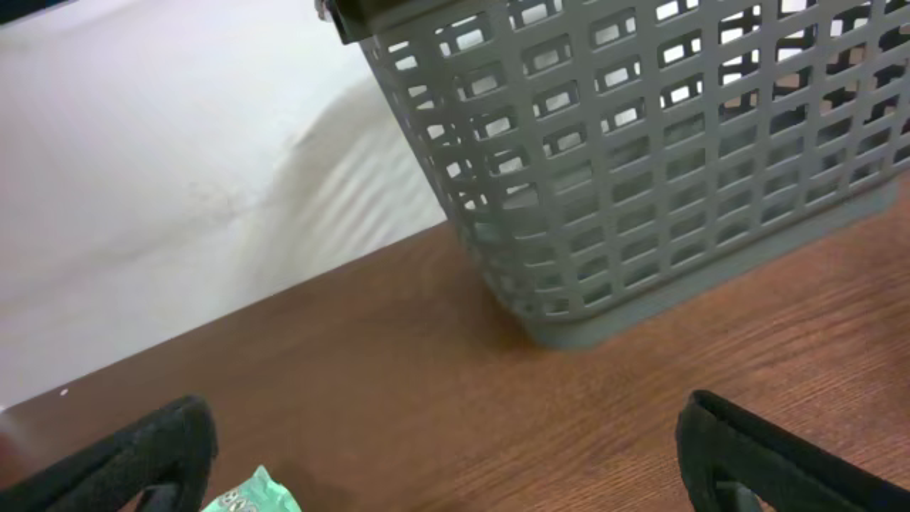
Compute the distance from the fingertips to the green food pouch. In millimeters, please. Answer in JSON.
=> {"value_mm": 282}
